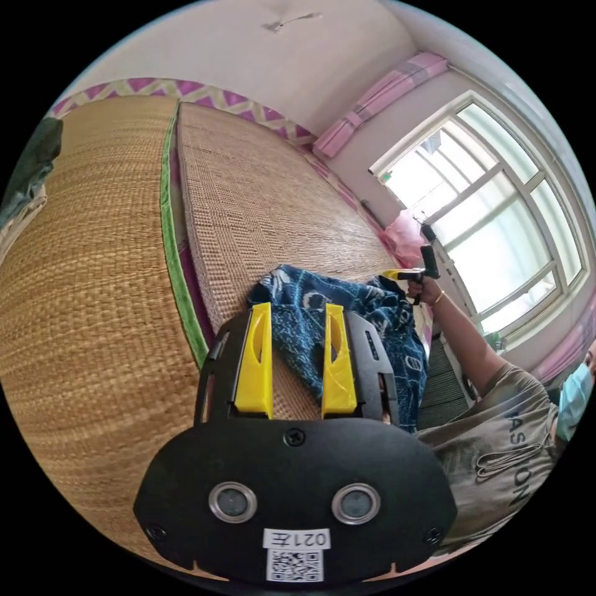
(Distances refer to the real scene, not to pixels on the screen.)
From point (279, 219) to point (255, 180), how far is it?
166 millimetres

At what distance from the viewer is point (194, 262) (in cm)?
19.1

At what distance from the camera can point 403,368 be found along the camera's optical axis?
0.388 meters

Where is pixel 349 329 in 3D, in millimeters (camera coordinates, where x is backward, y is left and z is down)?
(-97, -27, 15)

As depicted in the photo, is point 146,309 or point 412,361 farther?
point 412,361

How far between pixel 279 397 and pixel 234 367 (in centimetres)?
12.3

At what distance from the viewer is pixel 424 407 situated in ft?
4.703

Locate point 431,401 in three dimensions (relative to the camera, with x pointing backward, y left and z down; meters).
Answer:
(-1.385, -1.390, 1.063)

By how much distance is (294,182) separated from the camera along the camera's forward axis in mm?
599

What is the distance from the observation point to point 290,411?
0.564 ft

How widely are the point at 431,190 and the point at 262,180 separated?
5.912 ft

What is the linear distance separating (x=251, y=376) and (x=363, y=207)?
1.712 metres

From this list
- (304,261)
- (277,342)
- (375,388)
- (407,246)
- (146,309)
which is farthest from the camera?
(407,246)

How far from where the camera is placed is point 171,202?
197mm

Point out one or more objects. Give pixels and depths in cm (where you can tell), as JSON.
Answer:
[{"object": "woven straw mat", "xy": [267, 186], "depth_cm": 43.3}, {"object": "large window", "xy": [496, 205]}, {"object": "blue patterned long sleeve", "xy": [366, 310], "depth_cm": 36.8}]

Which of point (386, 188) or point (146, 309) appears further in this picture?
point (386, 188)

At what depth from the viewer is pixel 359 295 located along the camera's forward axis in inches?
14.45

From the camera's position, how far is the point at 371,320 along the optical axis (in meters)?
0.353
